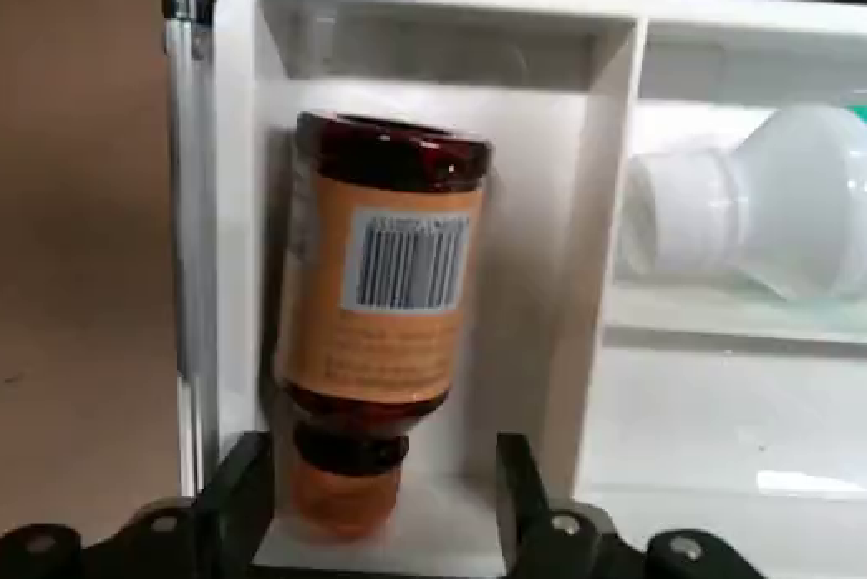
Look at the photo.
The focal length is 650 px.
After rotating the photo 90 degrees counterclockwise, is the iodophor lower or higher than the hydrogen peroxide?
lower
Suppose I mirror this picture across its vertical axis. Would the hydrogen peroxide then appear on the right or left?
left
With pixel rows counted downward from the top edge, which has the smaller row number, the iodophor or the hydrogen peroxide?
the hydrogen peroxide
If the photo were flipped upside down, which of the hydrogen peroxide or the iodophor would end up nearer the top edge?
the iodophor
